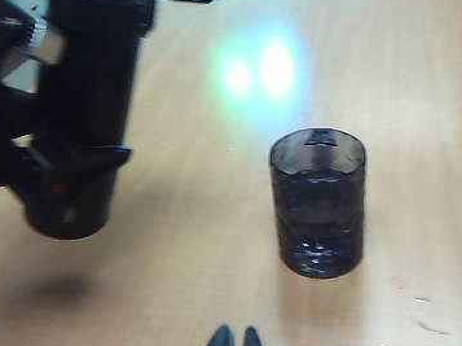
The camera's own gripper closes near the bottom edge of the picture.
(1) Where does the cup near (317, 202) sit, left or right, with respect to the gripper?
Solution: Right.
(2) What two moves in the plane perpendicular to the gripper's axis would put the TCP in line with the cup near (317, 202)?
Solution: Right: 1.1 inches; down: 8.2 inches.
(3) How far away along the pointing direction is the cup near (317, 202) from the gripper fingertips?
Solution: 10.9 inches.
